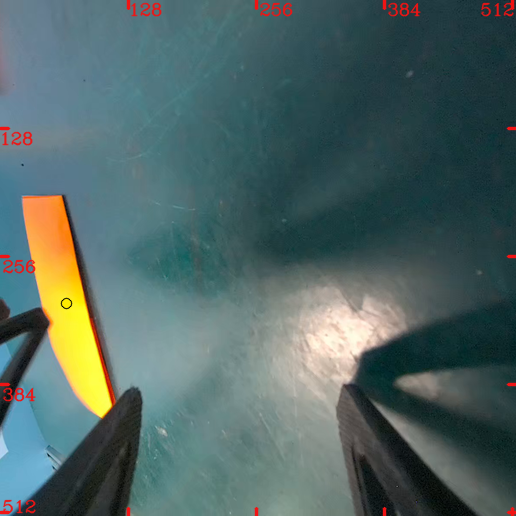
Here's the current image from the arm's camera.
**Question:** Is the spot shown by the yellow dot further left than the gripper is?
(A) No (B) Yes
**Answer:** B

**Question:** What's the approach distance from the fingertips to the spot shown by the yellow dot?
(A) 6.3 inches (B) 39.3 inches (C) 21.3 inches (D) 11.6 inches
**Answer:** A

